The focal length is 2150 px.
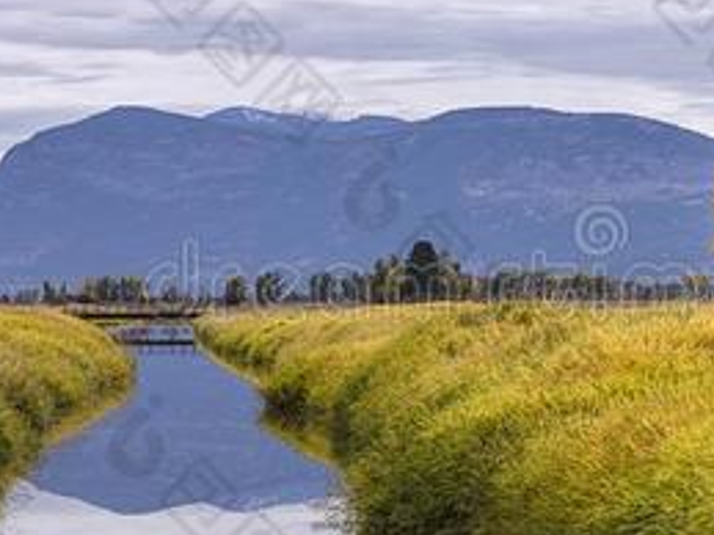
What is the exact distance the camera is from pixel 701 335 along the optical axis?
29.0 meters

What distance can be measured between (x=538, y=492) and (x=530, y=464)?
20.0 inches

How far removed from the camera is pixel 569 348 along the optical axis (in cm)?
2946

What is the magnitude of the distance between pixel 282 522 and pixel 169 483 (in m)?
7.25

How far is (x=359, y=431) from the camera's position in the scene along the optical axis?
39.2 metres

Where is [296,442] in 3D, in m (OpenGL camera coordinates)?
(-1.25, -3.62, -44.72)

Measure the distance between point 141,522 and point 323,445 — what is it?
447 inches

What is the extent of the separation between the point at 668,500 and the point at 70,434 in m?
30.7

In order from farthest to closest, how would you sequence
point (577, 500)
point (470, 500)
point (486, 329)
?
point (486, 329) > point (470, 500) > point (577, 500)

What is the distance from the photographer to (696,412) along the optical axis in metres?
22.2

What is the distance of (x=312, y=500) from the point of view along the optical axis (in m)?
33.0

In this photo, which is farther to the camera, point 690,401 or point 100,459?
point 100,459

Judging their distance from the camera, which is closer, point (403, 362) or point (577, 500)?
point (577, 500)

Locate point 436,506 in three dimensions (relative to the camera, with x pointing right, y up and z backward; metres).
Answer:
(0.98, -2.94, -26.51)

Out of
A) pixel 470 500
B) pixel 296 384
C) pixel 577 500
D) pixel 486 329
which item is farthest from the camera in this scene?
pixel 296 384

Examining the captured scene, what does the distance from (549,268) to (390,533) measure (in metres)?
50.3

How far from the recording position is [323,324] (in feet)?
240

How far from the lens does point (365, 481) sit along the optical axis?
3002 centimetres

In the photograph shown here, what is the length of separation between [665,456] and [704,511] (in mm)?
2313

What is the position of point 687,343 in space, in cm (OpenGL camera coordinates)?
(441, -101, -2854)

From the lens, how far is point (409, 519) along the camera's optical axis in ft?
88.8

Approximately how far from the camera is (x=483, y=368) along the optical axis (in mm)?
31842

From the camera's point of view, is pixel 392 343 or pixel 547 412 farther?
pixel 392 343
